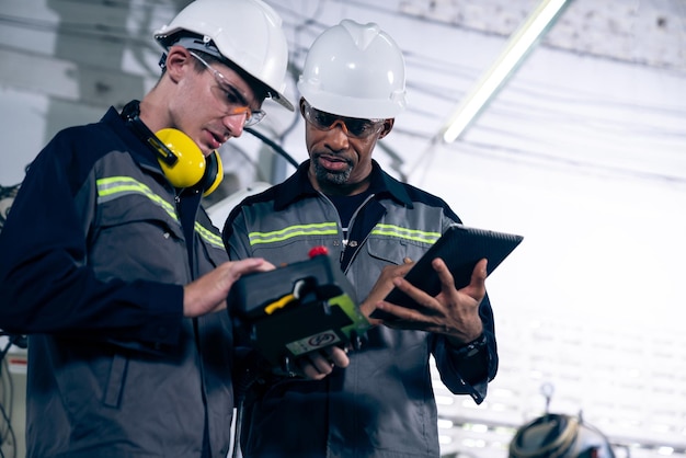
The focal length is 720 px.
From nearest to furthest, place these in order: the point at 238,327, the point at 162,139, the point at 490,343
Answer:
the point at 238,327, the point at 162,139, the point at 490,343

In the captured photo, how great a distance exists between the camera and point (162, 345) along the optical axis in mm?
1308

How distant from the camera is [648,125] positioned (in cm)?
409

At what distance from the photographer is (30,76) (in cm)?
319

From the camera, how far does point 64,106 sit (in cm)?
319

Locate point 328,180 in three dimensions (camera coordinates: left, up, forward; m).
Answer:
(0.04, 0.14, 2.05)

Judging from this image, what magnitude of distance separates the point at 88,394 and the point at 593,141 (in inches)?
133

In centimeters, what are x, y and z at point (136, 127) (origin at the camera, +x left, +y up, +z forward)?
(44, 22, 153)

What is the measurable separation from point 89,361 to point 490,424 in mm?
2398

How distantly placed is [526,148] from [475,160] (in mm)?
308

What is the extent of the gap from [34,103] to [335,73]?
1.68 metres

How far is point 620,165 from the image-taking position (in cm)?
396

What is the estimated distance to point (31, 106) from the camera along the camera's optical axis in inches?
124

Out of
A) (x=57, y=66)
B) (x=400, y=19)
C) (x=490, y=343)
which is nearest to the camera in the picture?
(x=490, y=343)

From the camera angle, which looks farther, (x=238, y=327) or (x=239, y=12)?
(x=239, y=12)

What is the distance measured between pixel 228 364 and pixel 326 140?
2.53 feet

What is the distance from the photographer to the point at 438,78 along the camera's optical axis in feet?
12.5

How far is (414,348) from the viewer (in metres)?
1.85

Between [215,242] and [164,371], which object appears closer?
[164,371]

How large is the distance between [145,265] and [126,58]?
226 centimetres

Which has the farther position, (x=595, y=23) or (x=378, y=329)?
(x=595, y=23)

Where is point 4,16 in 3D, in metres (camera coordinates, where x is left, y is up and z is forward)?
(1.54, 0.96, 3.26)

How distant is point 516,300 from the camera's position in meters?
3.48
